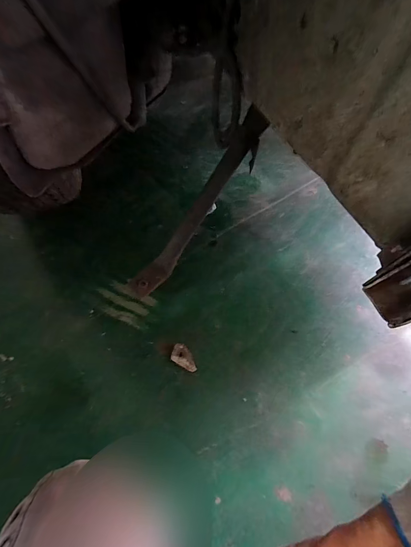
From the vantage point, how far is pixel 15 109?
0.24 metres

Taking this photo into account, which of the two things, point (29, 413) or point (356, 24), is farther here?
point (29, 413)

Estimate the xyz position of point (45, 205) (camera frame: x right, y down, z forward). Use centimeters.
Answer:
(-35.2, -15.0, 62.5)

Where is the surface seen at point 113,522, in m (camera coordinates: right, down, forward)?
(-0.081, 0.221, 0.251)

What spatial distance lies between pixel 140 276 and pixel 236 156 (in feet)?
0.58

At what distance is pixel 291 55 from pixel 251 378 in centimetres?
60.2

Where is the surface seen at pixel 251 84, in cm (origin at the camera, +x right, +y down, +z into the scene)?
(4.3, -17.6, 26.3)

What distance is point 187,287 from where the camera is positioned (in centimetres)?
74.4

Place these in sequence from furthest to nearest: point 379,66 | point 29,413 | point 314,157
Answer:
point 29,413
point 314,157
point 379,66

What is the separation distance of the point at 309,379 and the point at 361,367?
5.57 inches

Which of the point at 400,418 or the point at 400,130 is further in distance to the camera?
the point at 400,418

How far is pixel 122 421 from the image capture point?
0.58 m

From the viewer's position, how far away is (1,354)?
61.5cm

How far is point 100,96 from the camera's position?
0.845 ft

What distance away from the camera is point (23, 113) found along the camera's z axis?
9.56 inches

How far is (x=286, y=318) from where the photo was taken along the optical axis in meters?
0.73

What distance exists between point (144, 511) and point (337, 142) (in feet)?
1.20

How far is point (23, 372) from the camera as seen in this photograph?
0.61 meters

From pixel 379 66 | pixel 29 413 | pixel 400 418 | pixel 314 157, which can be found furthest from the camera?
pixel 400 418

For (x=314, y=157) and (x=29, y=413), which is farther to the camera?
(x=29, y=413)

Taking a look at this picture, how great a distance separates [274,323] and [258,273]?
14.6 cm

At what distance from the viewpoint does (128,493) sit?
10.39 inches

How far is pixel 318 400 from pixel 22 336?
0.69m
